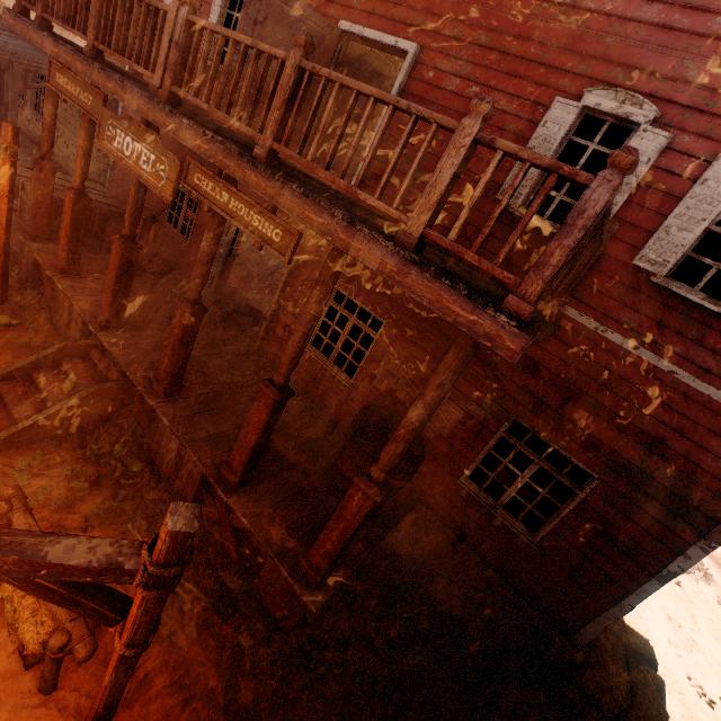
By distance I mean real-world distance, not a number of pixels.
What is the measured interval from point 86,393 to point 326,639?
482 centimetres

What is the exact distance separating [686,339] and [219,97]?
6.10 metres

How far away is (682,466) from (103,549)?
19.8 ft

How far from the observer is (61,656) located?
3.04m

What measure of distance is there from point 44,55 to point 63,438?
12.2 meters

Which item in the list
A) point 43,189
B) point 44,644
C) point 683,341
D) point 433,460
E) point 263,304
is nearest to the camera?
point 44,644

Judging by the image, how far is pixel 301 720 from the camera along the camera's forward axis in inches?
159

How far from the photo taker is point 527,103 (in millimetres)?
5023

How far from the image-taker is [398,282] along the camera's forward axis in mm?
2779

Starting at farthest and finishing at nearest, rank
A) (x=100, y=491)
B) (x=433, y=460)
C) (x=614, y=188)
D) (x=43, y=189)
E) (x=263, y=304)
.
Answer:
(x=263, y=304) → (x=43, y=189) → (x=433, y=460) → (x=100, y=491) → (x=614, y=188)

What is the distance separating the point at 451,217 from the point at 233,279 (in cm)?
777

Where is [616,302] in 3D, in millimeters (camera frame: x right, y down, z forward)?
(3360, -761, 4727)

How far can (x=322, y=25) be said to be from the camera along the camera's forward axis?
247 inches

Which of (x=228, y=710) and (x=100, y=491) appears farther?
(x=100, y=491)

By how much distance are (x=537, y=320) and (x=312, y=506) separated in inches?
160

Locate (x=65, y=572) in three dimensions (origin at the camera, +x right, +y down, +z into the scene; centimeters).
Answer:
(-141, 102, 173)

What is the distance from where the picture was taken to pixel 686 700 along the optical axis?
273 inches

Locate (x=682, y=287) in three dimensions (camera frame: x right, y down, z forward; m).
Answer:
(3.85, -0.87, 4.32)

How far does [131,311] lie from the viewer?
288 inches

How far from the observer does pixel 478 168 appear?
17.9 ft

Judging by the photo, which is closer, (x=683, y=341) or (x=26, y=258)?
(x=683, y=341)

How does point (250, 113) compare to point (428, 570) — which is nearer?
point (250, 113)

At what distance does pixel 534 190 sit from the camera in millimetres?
5156
